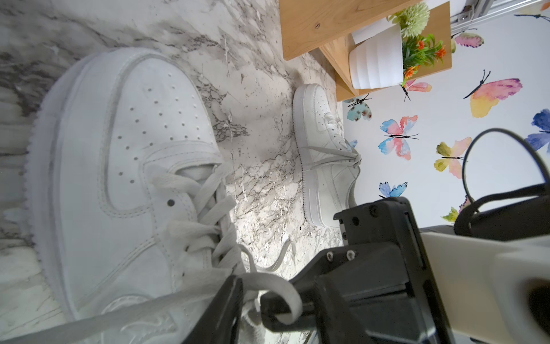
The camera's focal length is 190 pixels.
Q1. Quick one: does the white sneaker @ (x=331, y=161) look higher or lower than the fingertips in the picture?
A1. Higher

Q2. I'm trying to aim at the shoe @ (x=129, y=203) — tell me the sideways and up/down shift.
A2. Left 81 millimeters / up 28 millimeters

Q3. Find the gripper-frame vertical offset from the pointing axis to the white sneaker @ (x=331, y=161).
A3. Down 55 millimeters

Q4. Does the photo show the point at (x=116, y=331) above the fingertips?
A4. No

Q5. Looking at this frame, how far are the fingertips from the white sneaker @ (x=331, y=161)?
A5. 297 millimeters

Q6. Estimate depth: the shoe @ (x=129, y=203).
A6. 104 millimeters

